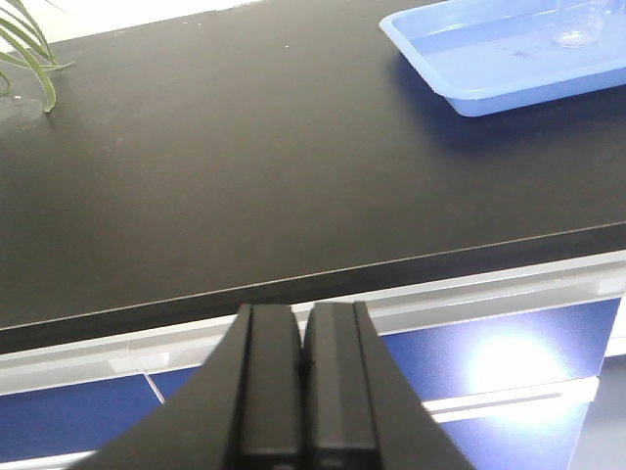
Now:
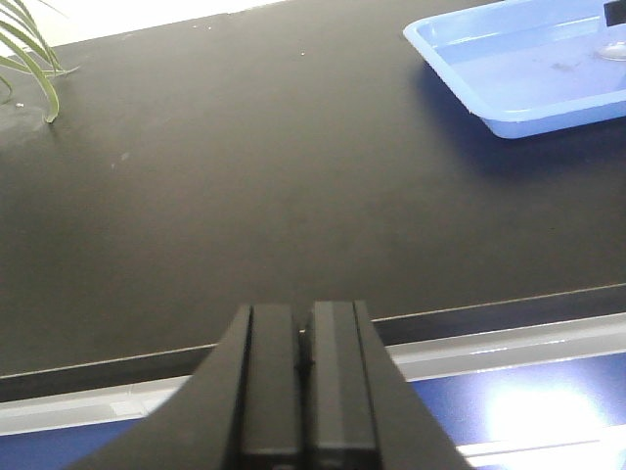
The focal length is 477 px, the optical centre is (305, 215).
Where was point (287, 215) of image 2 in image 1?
[269, 187]
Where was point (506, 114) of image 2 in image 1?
[466, 93]
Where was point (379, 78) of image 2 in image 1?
[356, 67]
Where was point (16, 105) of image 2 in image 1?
[13, 97]
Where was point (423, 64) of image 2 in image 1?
[397, 53]
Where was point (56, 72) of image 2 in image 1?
[52, 67]
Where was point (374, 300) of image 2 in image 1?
[345, 253]
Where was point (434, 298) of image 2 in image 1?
[397, 249]
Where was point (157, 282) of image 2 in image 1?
[152, 245]
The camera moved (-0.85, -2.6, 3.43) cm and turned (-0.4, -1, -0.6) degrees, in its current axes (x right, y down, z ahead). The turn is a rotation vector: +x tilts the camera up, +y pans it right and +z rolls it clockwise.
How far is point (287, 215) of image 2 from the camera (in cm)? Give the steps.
In image 1: (269, 187)
Lens distortion: small
With the camera's turn undone = (269, 187) rotated by (0.4, 1, 0.6) degrees = (278, 183)
Parallax in y = 183 - 215 = -32 px
Pixels from centre = 183 - 215 = -32 px
Depth = (focal length · move down - pixels from centre · move ahead) / parallax = (477 · (-2.6) - (-32) · 3.43) / (-32) = (-1240.2 - (-109.76)) / (-32) = -1130.44 / (-32) = 35.3 cm
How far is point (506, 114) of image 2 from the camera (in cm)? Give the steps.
In image 1: (466, 93)
Lens distortion: small
With the camera's turn undone = (466, 93) rotated by (0.4, 1, 0.6) degrees = (477, 90)
Parallax in x = 477 - 506 = -29 px
Pixels from centre = 477 - 305 = 172 px
Depth = (focal length · move right - pixels from centre · move ahead) / parallax = (477 · (-0.85) - 172 · 3.43) / (-29) = (-405.45 - 589.96) / (-29) = -995.41 / (-29) = 34.3 cm
